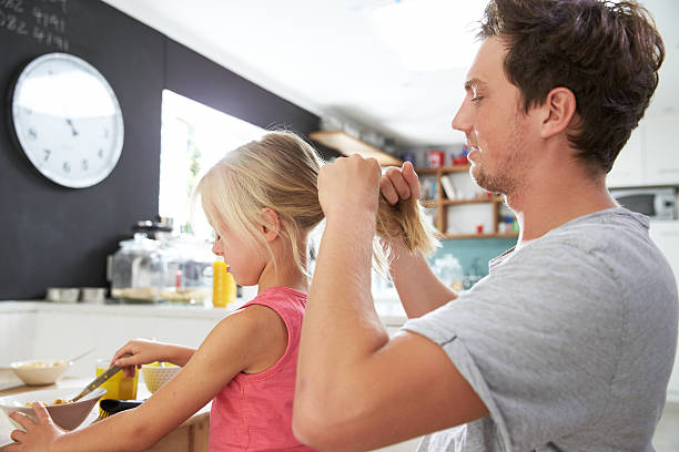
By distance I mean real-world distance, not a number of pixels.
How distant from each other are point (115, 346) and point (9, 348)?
1.60ft

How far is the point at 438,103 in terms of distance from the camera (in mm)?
5238

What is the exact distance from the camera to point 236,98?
431 centimetres

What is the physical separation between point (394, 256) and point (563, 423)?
1.96 feet

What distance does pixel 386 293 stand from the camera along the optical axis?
4.89m

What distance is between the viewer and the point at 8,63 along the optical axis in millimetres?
2615

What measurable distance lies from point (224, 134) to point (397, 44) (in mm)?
1478

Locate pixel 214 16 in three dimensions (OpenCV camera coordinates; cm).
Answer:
(-75, -126, 344)

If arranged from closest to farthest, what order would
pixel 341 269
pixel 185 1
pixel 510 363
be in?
pixel 510 363 < pixel 341 269 < pixel 185 1

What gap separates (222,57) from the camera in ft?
13.5

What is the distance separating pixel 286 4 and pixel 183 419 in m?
2.75

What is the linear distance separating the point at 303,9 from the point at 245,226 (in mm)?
2432

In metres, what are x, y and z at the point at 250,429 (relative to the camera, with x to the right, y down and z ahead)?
(-0.17, 0.39, 1.09)

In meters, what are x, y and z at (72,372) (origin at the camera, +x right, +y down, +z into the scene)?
(-1.29, 0.71, 2.77)

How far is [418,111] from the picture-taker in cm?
554

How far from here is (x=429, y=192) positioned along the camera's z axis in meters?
7.01

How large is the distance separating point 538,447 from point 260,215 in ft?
2.35

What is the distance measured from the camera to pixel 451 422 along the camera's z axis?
66cm

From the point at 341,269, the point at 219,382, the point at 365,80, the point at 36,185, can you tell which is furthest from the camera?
the point at 365,80

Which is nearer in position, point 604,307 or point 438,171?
point 604,307

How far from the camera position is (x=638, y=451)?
2.43ft

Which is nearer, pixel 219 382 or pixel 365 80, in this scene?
pixel 219 382
